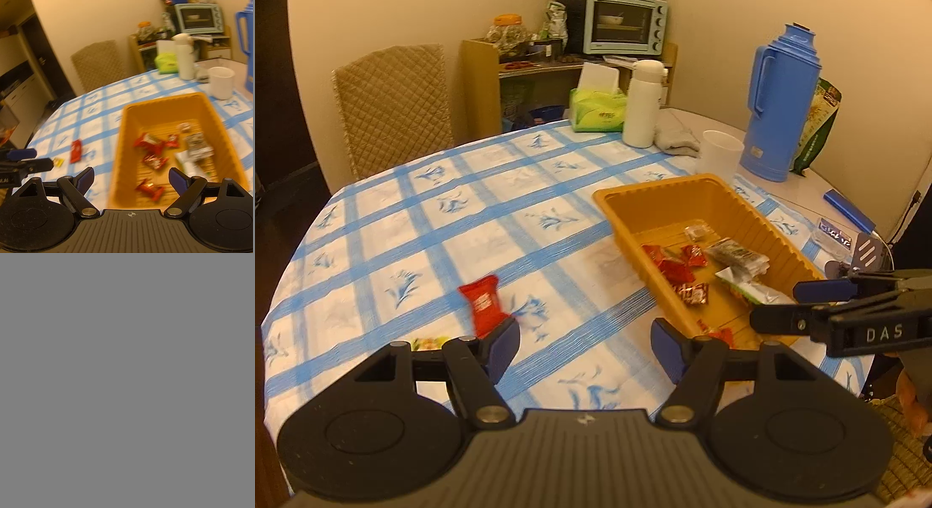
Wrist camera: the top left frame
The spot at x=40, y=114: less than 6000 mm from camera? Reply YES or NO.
YES

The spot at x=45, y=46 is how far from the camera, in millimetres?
2399 mm

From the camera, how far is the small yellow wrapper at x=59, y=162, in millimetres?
401 mm

